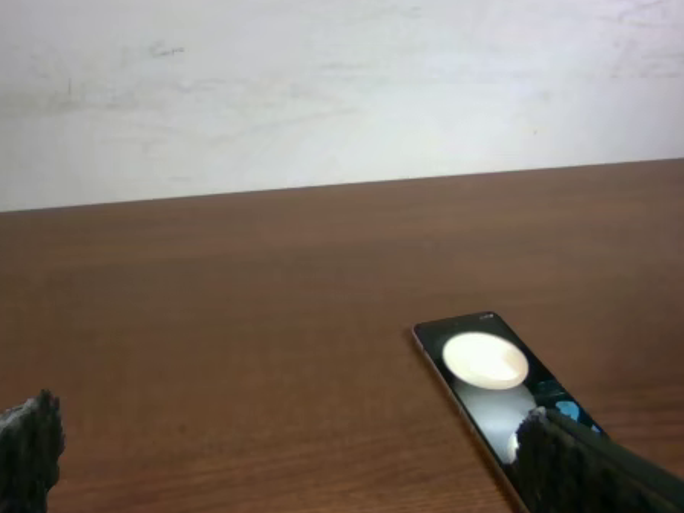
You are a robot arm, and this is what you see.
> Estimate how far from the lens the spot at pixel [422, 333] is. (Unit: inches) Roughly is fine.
15 inches
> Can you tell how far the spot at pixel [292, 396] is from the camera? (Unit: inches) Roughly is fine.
13 inches
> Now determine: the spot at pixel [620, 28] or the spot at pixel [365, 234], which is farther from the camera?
The spot at pixel [620, 28]
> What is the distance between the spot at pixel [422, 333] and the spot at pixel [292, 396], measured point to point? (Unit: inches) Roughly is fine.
4 inches
